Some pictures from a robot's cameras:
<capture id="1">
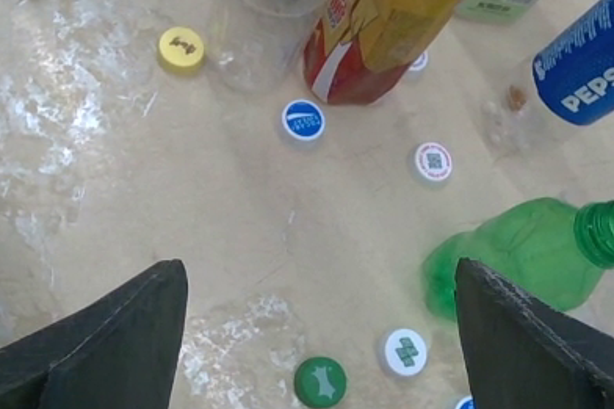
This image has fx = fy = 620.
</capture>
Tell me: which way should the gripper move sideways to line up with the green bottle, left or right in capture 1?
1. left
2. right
2. right
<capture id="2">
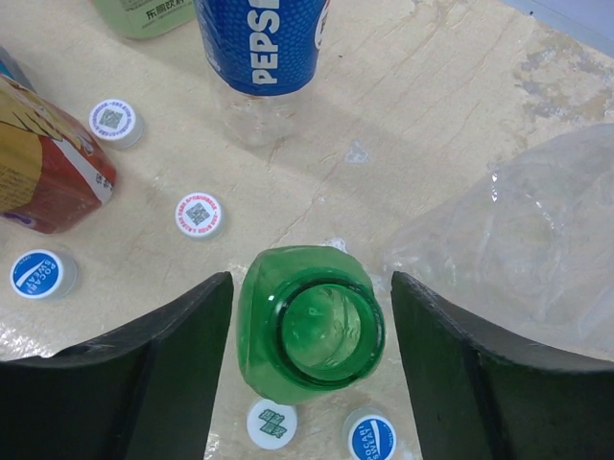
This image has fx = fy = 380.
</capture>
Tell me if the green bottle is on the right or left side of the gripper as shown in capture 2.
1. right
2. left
2. left
